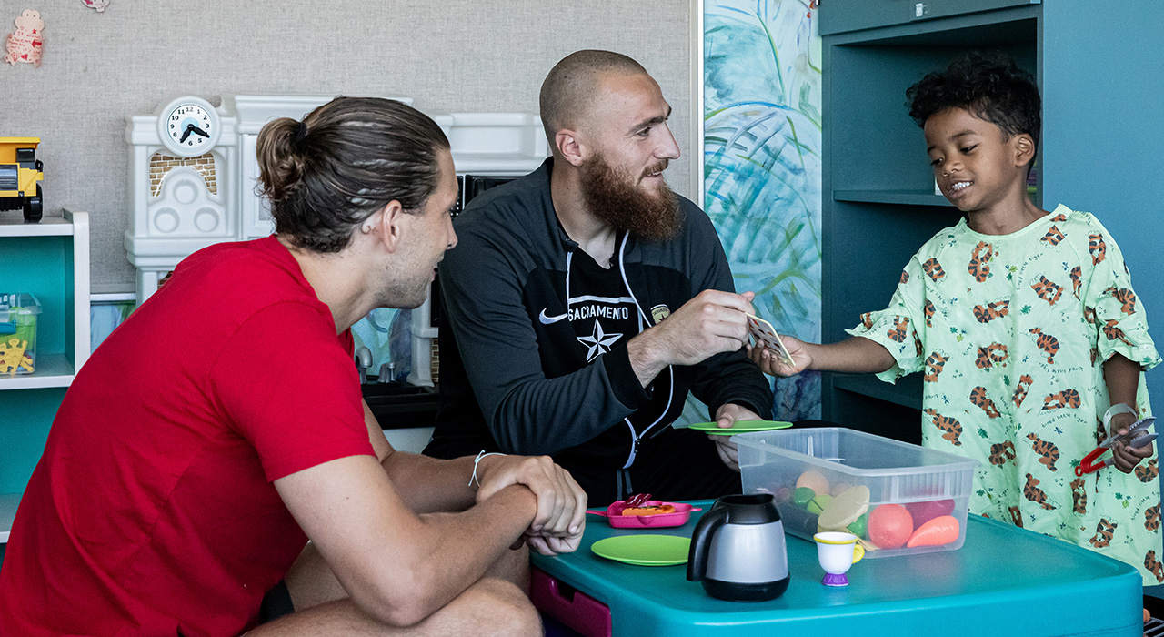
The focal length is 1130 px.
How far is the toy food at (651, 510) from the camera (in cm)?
174.9
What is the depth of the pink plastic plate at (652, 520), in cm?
172.9
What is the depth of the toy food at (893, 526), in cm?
152.0
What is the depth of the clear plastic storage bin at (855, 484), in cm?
154.7
